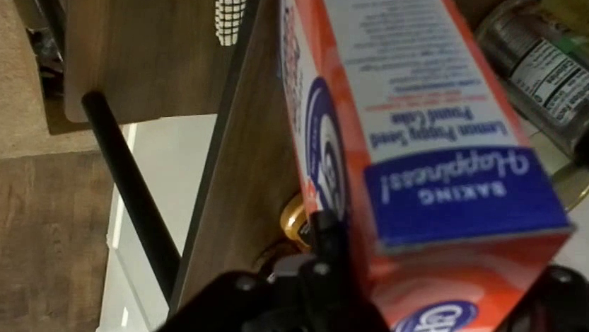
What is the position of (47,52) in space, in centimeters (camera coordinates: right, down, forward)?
(-52.8, -24.2, 113.0)

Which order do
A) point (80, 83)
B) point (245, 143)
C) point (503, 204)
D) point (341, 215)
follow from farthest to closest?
point (80, 83) > point (245, 143) > point (341, 215) > point (503, 204)

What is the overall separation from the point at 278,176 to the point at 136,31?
36.6 cm

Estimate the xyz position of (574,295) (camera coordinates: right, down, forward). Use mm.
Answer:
(63, 29, 114)

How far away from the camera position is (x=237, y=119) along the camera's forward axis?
291 millimetres

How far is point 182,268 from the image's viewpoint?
37.9 centimetres

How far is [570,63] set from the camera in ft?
0.978

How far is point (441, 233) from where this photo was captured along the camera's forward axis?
3.93 inches

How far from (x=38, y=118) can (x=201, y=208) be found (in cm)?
133.8

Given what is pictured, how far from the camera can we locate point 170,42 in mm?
654

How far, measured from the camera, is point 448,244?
10.0 cm

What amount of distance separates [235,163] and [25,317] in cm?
215.6

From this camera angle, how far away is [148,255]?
51.0 centimetres

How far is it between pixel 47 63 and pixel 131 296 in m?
1.059

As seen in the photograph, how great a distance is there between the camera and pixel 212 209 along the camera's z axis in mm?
335

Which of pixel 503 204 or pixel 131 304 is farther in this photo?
pixel 131 304

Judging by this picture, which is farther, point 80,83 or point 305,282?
point 80,83

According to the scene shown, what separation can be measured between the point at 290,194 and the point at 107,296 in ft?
6.810

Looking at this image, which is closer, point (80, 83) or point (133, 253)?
point (80, 83)

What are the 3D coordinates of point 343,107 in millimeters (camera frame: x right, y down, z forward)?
(12, -14, 123)

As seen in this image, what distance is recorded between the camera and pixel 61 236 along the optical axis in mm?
1866

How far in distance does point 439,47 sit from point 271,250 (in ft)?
0.947

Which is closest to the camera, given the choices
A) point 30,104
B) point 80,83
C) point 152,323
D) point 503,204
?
point 503,204
